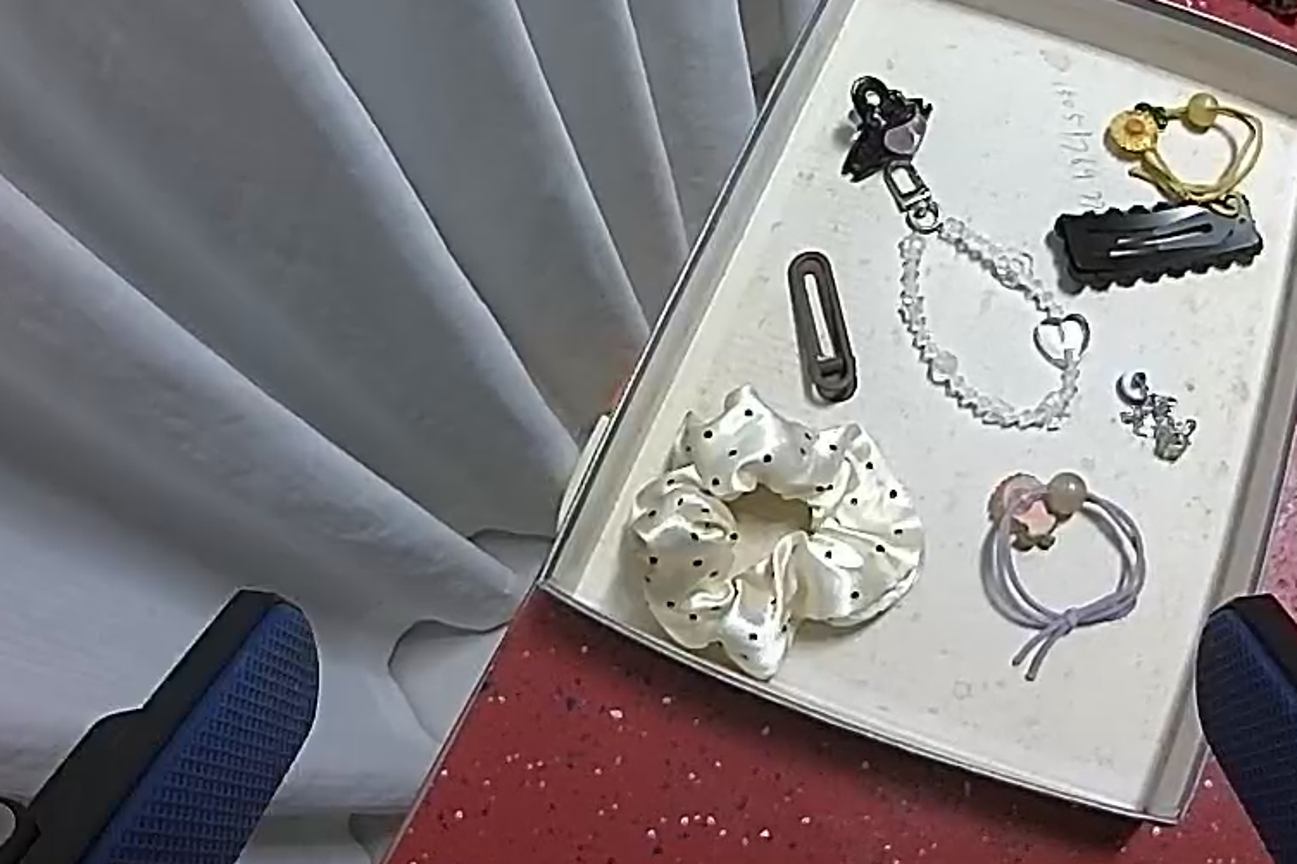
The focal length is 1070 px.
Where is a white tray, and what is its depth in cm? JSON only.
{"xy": [1025, 54], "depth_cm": 42.1}
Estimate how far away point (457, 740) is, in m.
0.33
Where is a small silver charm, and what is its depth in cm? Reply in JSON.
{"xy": [1151, 413], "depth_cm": 35.4}
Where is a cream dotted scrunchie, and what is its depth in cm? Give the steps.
Pixel: (863, 545)
Opposite edges: (701, 414), (821, 624)
Apparent size = √((821 − 701)² + (624 − 414)²) = 242 px
Physical size ≈ 7.4 cm
Distance from the camera = focal length × physical size / apparent size = 1070 × 7.4 / 242 = 32.7 cm
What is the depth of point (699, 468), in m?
0.33
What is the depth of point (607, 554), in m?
0.35
